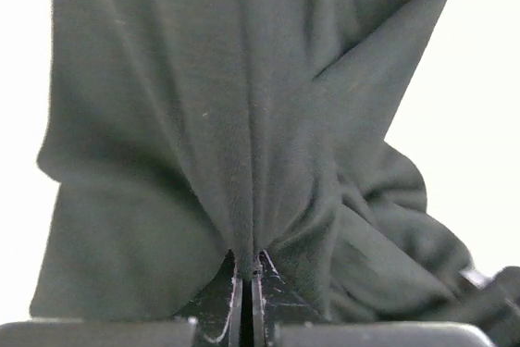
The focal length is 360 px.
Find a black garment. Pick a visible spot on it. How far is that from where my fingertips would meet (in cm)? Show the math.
Where the fingertips would meet: at (251, 261), depth ≈ 14.9 cm
Black garment: at (220, 118), depth ≈ 14.7 cm
Forward = object depth - fingertip depth = 14.7 - 14.9 = -0.2 cm
Right of the fingertips ≈ -1.2 cm
Down from the fingertips ≈ -5.8 cm
Distance = sqrt(forward^2 + right^2 + down^2) = sqrt((-0.2)^2 + (-1.2)^2 + (-5.8)^2) = 5.9 cm
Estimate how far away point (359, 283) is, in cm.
17.9
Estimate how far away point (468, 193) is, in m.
0.181
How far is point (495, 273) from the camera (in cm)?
18.9
